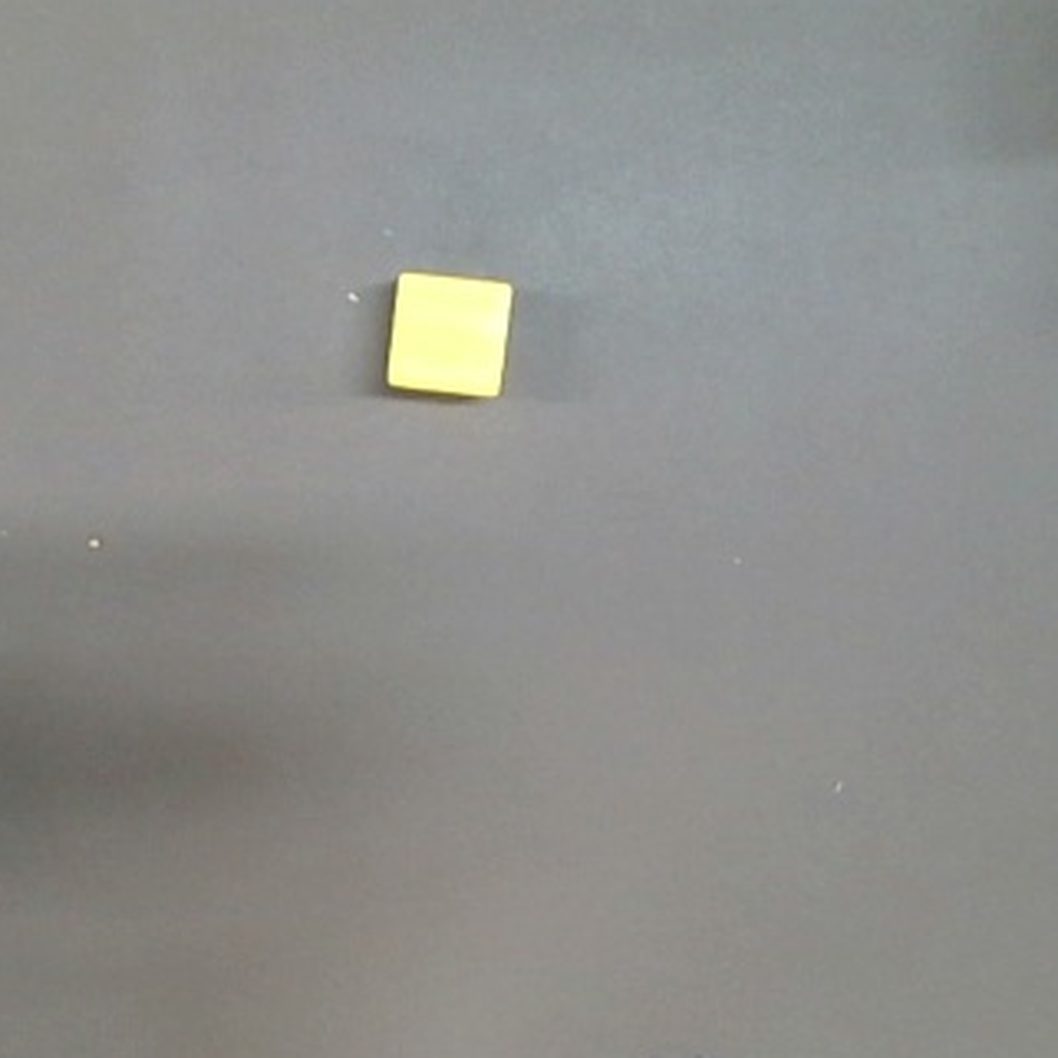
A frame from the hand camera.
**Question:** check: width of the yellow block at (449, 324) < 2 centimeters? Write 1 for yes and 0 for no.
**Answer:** 0

